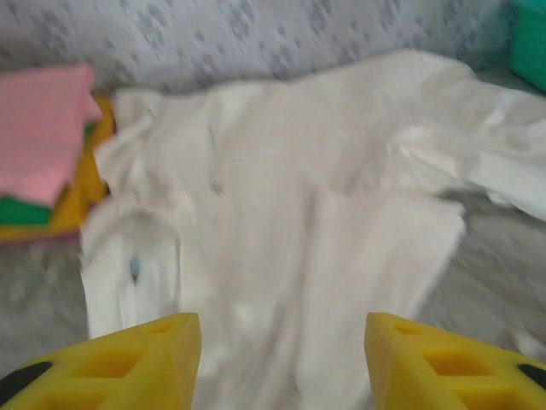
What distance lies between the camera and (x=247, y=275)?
0.921 feet

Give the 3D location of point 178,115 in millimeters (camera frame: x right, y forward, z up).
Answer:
(-115, 389, 105)

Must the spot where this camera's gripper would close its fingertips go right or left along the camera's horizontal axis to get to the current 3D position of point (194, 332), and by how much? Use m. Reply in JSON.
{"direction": "left", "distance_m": 0.023}

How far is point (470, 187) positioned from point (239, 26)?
0.359 m

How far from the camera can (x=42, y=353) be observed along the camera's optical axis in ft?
0.765

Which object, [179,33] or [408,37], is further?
[408,37]

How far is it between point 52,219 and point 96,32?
26.1cm

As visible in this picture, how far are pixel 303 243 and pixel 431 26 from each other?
1.541ft

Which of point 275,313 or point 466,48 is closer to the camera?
point 275,313

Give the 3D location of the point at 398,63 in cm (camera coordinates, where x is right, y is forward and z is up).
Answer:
(19.3, 52.7, 22.5)

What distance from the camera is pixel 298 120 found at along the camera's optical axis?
42.9 centimetres

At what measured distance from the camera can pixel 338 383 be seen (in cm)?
22.4

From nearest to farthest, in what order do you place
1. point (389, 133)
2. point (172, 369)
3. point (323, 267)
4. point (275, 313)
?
point (172, 369) → point (275, 313) → point (323, 267) → point (389, 133)

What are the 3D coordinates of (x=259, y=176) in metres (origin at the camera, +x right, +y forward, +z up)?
(-0.019, 0.359, 0.031)

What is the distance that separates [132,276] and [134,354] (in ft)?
0.695

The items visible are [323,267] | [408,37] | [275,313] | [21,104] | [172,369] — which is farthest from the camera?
[408,37]

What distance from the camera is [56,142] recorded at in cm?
30.6

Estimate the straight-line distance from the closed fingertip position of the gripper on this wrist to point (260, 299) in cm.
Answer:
17.9

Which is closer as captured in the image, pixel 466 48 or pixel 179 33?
pixel 179 33

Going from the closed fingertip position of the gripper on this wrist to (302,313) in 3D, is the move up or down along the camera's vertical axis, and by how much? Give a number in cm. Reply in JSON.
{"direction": "down", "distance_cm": 4.9}

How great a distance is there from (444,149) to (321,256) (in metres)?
0.209

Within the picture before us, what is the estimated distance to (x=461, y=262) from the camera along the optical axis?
11.76 inches

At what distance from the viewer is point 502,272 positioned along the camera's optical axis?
29.3cm

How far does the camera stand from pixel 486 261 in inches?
11.83

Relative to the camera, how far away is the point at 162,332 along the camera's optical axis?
0.078 metres

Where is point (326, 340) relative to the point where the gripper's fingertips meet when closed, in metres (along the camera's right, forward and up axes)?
(0.035, 0.152, -0.064)

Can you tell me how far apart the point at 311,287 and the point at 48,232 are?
0.761 feet
